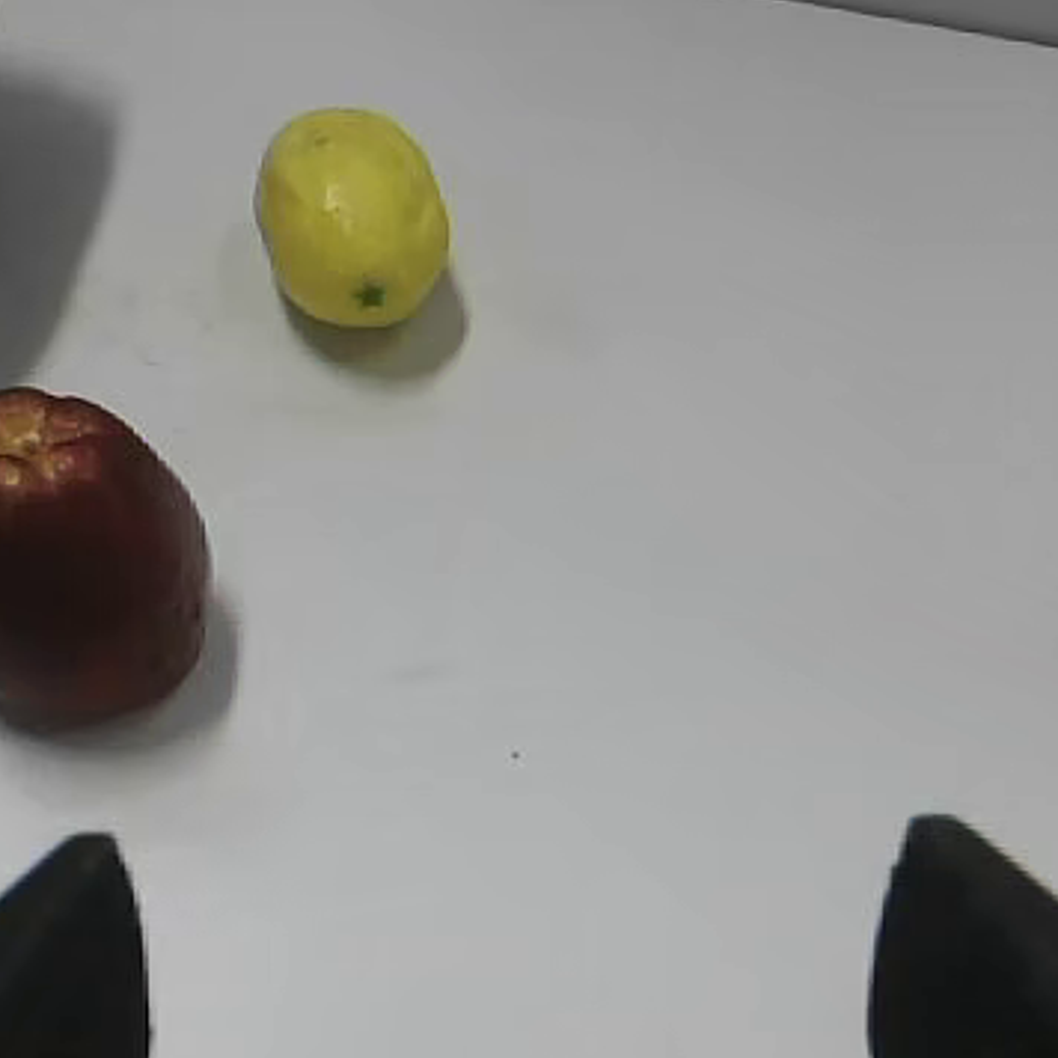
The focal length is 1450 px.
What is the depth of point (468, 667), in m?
0.410
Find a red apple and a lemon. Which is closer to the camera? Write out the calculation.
Red apple: at (57, 560), depth ~ 34.3 cm
Lemon: at (355, 212), depth ~ 45.8 cm
Compare the depths: 34.3 < 45.8
Answer: red apple
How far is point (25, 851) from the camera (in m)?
0.363
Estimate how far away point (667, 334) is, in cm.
50.8
